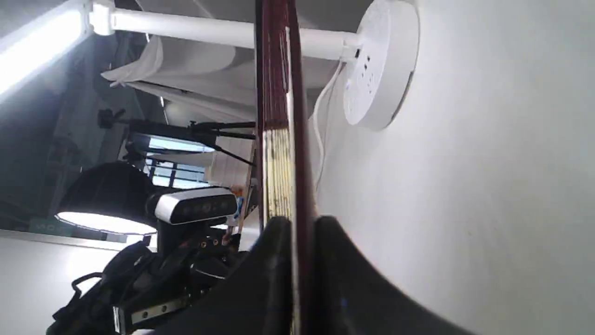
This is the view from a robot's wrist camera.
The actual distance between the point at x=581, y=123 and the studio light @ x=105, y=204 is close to 3.81 m.
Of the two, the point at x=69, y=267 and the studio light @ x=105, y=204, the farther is the point at x=69, y=267.
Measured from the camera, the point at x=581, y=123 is 0.21 m away.
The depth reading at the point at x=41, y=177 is 5.23 m.
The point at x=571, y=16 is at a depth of 0.23 m.
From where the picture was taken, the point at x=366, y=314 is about 0.07 m away.
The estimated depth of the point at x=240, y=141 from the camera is 2.81 m.
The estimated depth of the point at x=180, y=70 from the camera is 2.58 m.
